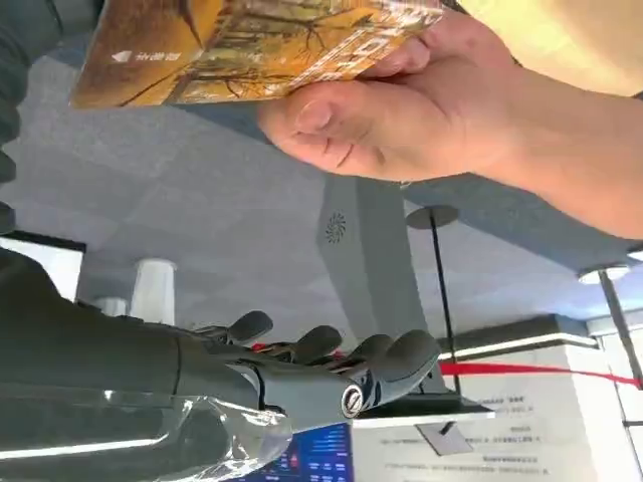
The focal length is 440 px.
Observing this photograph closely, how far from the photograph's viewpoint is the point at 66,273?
7.830 ft

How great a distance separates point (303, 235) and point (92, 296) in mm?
1843

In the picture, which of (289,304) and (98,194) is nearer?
(98,194)

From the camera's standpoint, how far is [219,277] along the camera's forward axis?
120.73 inches

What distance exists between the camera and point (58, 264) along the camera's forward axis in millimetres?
2367

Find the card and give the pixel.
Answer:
[250,45]

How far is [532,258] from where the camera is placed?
10.422 feet

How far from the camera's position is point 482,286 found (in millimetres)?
3708

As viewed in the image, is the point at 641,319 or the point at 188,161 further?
the point at 641,319

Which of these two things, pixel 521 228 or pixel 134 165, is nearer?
pixel 134 165

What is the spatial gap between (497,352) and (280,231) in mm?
3709

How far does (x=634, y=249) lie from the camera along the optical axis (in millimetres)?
3131

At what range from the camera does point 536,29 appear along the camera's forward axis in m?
0.374

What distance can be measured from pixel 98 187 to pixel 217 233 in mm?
700

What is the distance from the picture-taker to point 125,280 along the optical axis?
2.990m

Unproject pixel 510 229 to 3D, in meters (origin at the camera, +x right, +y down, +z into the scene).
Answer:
(1.149, -0.070, 2.682)

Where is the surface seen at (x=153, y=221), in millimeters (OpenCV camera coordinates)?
(-890, -103, 2262)

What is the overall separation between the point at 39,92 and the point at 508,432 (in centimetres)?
512.7
